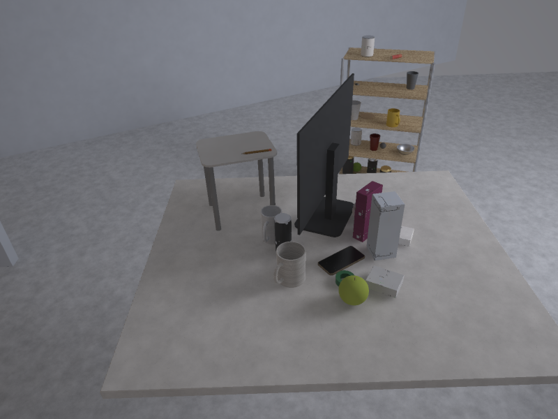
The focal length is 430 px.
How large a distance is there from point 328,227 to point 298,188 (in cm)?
32.9

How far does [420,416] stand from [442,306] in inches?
35.81

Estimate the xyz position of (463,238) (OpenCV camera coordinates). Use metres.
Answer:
(0.613, 0.096, 1.418)

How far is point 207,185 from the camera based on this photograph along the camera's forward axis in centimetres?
157.2

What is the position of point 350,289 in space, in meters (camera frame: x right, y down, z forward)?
(0.192, 0.215, 1.148)

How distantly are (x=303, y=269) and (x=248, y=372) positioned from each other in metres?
0.34

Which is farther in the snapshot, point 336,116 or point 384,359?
point 336,116

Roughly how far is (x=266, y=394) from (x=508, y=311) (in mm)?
1175

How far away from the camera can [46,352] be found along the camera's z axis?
2.16 metres

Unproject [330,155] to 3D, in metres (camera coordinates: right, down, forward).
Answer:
(0.167, -0.174, 1.371)

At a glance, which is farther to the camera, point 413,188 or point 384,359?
point 413,188

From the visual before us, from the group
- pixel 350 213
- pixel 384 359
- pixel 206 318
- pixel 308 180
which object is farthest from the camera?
pixel 350 213

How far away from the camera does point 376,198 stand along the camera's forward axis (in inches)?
49.68

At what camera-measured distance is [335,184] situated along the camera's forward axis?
1455 mm

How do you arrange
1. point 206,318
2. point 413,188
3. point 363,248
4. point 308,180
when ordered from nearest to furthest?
point 206,318 < point 308,180 < point 363,248 < point 413,188

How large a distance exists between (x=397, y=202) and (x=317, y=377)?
0.54 metres

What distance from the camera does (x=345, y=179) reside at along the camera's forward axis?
175.9 centimetres

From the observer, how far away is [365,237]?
1416mm

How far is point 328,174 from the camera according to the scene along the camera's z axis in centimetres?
141.4

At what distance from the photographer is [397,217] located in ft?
4.13

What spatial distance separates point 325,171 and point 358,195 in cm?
14.3

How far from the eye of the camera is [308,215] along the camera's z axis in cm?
132.8
